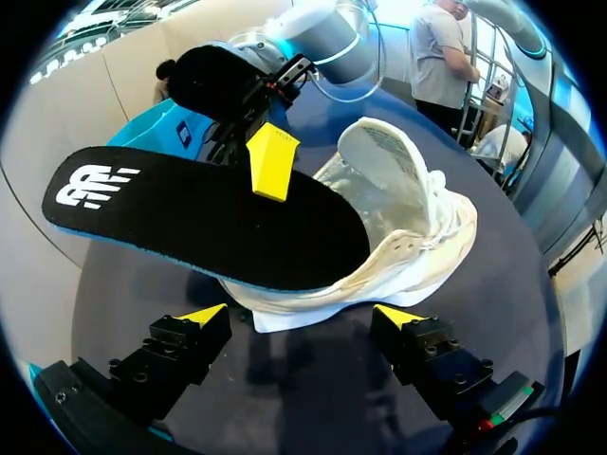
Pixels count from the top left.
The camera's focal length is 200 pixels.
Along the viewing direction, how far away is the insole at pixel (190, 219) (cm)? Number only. 7.7
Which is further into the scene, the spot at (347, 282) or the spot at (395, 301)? spot at (395, 301)
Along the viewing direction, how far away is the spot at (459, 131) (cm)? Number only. 73.4
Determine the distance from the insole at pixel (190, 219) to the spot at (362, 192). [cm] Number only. 13.0
